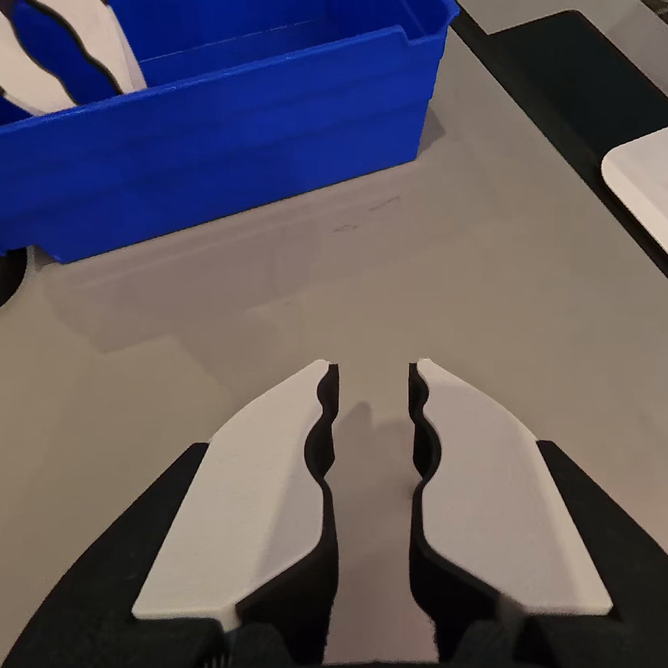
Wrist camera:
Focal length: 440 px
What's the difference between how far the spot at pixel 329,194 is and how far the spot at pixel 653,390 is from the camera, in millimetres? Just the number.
94
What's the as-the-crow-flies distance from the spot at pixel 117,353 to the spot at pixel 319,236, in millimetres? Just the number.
153
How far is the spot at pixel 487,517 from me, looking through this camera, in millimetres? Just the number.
72
